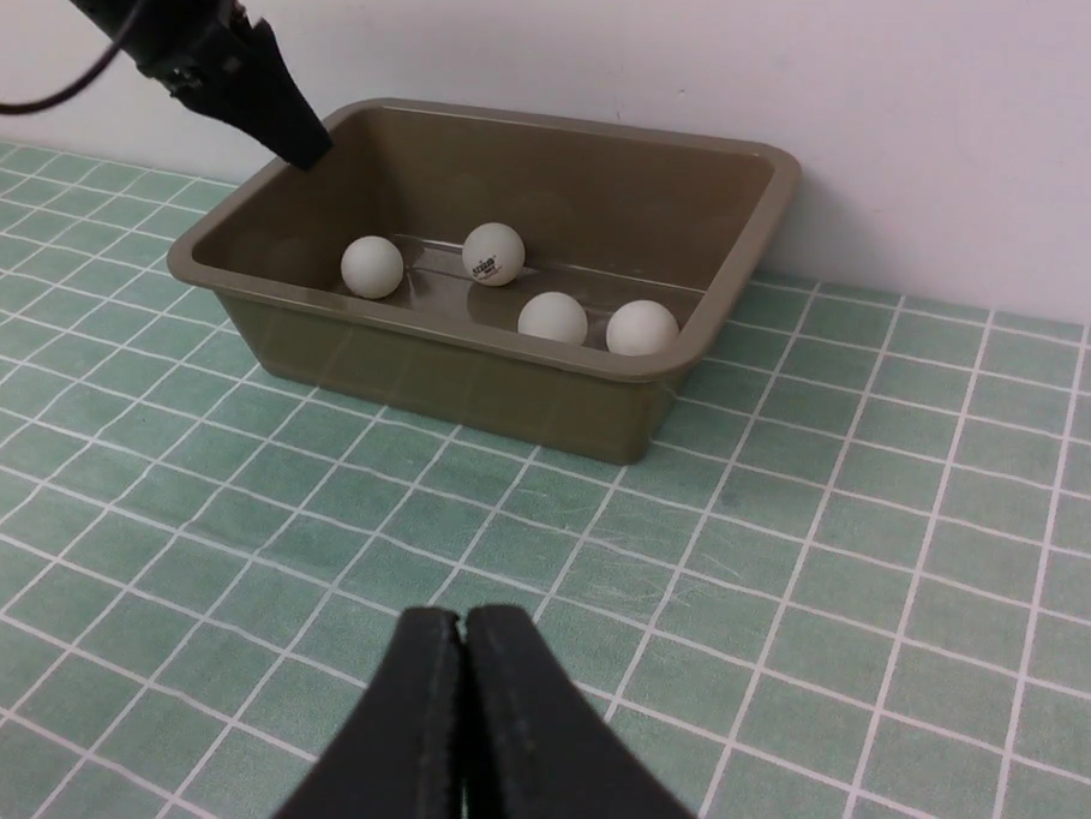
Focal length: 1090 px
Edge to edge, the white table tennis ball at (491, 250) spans 4 cm.
